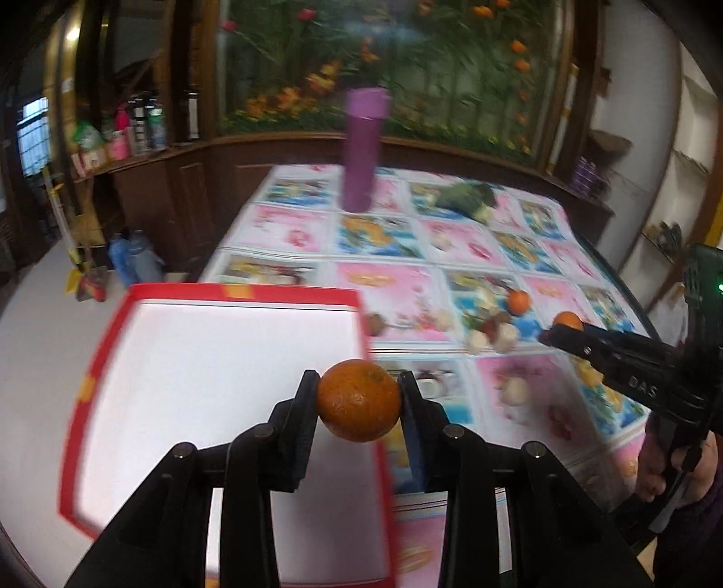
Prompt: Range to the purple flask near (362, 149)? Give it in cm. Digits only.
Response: 39.7

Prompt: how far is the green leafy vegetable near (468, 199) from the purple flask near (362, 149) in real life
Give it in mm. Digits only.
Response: 238

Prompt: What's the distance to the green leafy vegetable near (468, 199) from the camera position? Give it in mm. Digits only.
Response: 496

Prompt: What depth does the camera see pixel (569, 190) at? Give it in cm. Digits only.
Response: 113.9

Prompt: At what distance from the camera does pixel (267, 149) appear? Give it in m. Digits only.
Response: 1.135

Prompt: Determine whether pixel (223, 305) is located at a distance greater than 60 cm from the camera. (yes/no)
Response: no

